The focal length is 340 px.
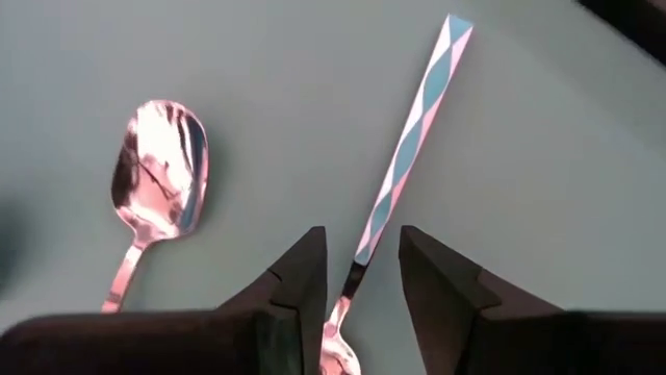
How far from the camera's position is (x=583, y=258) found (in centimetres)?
12.6

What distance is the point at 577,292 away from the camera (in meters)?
0.125

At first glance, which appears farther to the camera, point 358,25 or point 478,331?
point 358,25

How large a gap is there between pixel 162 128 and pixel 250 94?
36 mm

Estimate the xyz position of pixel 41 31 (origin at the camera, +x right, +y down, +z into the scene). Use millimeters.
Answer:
(-123, -66, 142)

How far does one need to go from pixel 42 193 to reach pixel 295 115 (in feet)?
0.355

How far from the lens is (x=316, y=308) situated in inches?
2.93

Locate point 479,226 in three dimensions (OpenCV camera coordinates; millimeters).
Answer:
(56, 15, 129)

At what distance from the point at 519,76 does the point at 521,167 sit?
3.6 centimetres

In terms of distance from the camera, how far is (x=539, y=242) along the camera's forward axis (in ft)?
0.418

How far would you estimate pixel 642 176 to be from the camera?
0.128 metres

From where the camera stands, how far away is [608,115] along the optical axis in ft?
0.427

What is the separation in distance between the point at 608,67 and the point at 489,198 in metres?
0.071

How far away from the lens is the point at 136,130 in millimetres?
123

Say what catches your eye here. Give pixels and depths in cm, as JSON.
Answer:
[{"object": "shiny silver spoon", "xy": [401, 177], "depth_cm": 13.0}]

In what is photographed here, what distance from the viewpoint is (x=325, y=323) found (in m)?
0.125

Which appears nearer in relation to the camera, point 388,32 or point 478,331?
point 478,331
